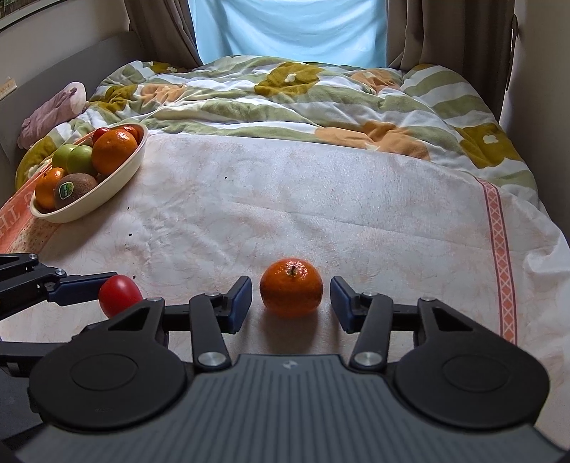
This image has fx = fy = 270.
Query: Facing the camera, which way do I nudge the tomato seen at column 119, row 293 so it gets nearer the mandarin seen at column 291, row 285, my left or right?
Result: left
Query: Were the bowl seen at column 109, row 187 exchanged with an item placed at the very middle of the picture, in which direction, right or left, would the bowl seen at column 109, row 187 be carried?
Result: right
